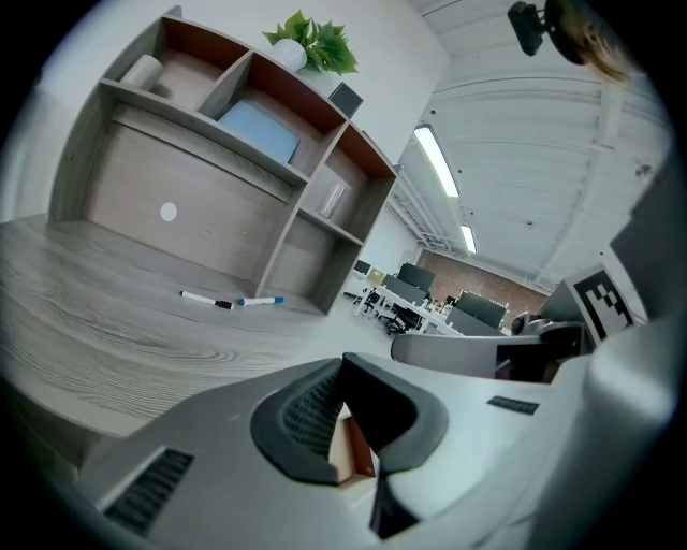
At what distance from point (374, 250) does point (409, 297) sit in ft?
6.712

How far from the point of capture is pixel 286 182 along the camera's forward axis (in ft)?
1.398

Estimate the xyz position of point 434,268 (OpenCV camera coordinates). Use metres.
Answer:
(2.910, -0.091, 4.663)

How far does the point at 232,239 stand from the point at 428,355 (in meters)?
0.520

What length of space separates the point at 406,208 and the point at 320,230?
3.930 metres

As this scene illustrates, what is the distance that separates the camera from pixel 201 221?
1.167 feet

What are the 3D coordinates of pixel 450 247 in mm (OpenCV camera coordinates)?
(3163, -676, 4159)

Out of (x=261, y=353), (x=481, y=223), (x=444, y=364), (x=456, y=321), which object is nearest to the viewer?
(x=444, y=364)

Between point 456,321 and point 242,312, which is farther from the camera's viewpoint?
point 456,321

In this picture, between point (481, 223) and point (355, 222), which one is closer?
point (355, 222)

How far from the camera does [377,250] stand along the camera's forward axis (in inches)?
166.19

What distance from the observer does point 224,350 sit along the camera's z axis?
20.1cm

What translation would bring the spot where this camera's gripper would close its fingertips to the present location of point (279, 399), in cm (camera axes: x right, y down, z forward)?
(-3.3, -0.1, -5.7)

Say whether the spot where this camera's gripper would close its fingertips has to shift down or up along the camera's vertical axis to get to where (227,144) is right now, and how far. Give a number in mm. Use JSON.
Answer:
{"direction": "up", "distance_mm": 358}

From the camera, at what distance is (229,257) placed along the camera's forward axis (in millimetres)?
429

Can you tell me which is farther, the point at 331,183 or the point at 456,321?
the point at 456,321

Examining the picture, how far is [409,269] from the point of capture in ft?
8.390

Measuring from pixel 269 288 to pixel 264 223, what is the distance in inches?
8.31

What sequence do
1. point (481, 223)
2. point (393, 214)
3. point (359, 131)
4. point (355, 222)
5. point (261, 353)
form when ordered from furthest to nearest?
point (393, 214) → point (481, 223) → point (355, 222) → point (359, 131) → point (261, 353)

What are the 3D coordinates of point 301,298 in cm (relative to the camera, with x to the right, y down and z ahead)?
(-14.7, 10.0, 58.1)

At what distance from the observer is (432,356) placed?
0.089m

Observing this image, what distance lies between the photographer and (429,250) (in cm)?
492.7

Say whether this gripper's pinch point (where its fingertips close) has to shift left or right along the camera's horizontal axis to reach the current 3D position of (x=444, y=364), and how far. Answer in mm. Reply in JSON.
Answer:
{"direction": "right", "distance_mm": 56}

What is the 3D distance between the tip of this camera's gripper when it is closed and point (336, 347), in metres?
0.303

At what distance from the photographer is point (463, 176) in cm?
192.4

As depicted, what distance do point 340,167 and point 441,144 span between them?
2184 millimetres

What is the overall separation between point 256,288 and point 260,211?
0.749 feet
